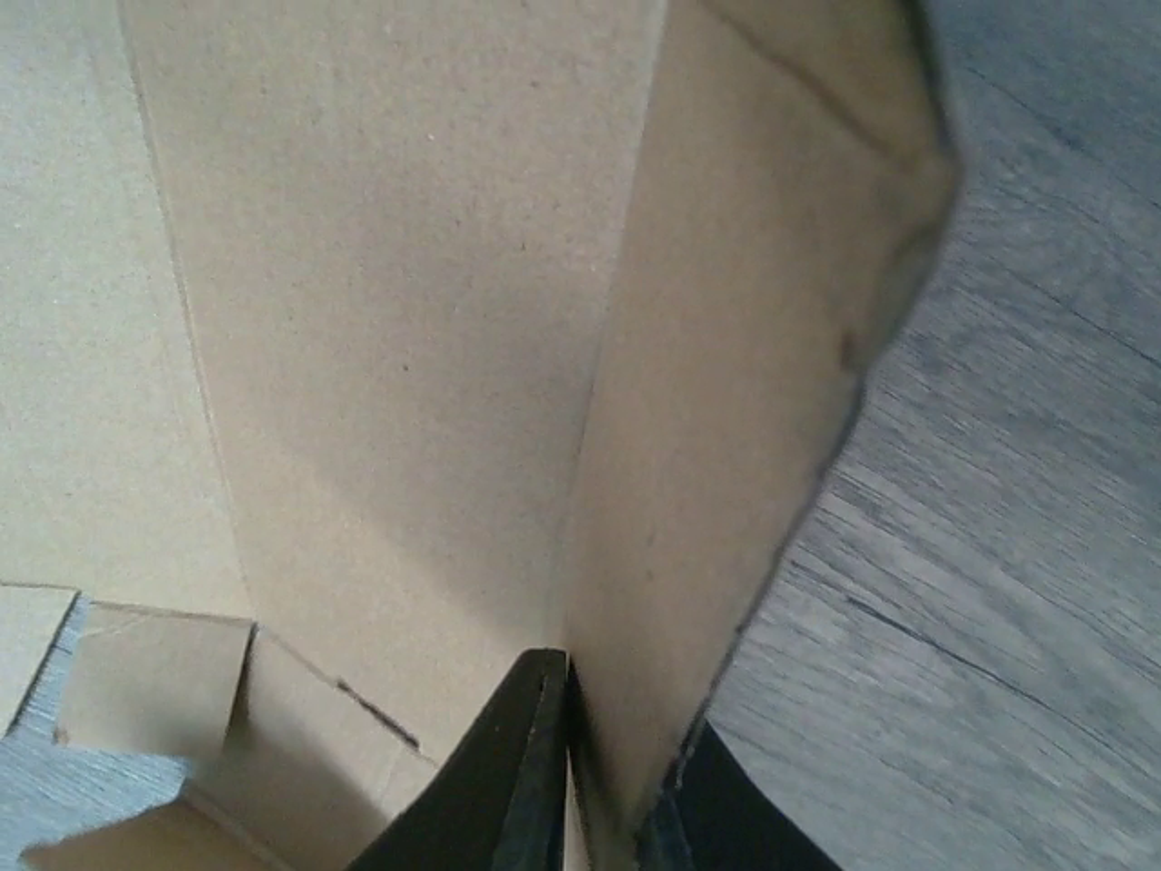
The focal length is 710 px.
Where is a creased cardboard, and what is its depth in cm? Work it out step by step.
Pixel: (151, 685)
Endpoints: (72, 672), (234, 693)
Apparent size = sqrt((234 - 72)^2 + (693 - 672)^2) = 163 px
Physical size: about 4.4 cm
Depth = focal length * physical size / apparent size = 710 * 4.4 / 163 = 19.2 cm
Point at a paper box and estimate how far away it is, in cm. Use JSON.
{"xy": [441, 334], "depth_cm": 17.4}
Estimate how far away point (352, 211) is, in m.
0.168
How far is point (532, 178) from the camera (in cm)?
16.8
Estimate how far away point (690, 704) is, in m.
0.075
